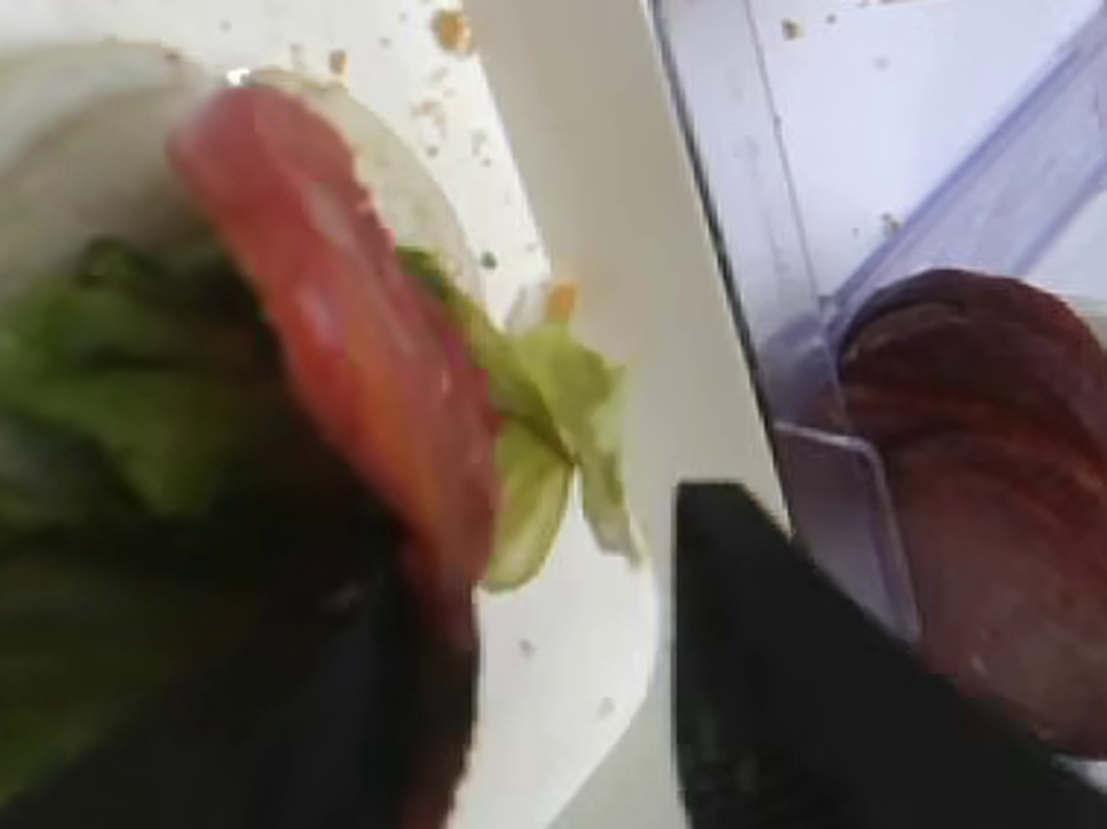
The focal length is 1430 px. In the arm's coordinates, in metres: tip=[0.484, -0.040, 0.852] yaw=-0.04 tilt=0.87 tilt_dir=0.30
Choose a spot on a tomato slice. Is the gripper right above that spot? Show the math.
Tomato slice: pixel (347, 352)
Going straight down, the gripper lands at: (154, 468)
Offset right in the image ~ -0.019 m, after correcting for the viewing angle (in raw pixels, the point is right of the landing spot)
Offset up in the image ~ 0.022 m
Image right, in the arm's axes = (cos(yaw), sin(yaw)) = (cos(-0.04), sin(-0.04)) = (0.999, -0.040)
Image up, in the arm's axes = (-sin(yaw), cos(yaw)) = (0.040, 0.999)
Move = offset right * image right + offset up * image up = -0.019 * (0.999, -0.040) + 0.022 * (0.040, 0.999) = (-0.018, 0.023) m
Goal = tip + move = (0.484, -0.040) + (-0.018, 0.023) = (0.466, -0.017) m
Length of the move = sqrt((-0.018)**2 + 0.023**2) = 0.029 m
Lined up (within 0.02 m)? 0.029 >= 0.02, so no
